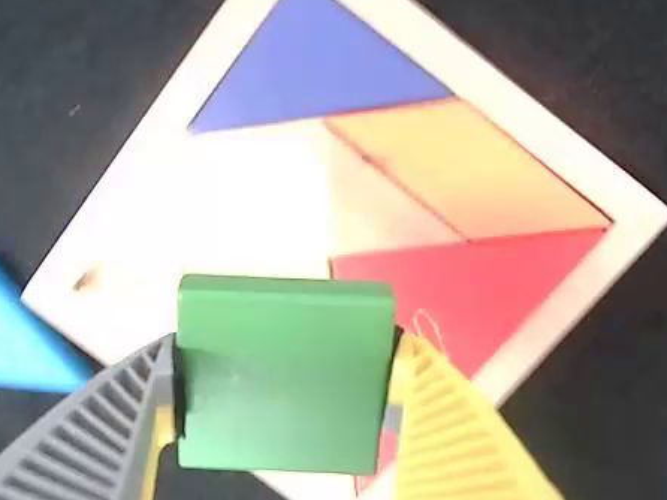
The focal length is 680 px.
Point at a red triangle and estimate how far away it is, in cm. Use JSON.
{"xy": [477, 282], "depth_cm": 17.5}
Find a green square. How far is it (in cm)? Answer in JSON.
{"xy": [283, 376], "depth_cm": 11.9}
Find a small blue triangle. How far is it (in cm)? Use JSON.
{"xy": [6, 336], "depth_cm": 19.0}
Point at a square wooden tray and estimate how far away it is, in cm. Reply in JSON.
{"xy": [639, 211], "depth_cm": 16.8}
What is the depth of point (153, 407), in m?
0.106
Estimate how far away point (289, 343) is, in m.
0.117
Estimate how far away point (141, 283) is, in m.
0.187
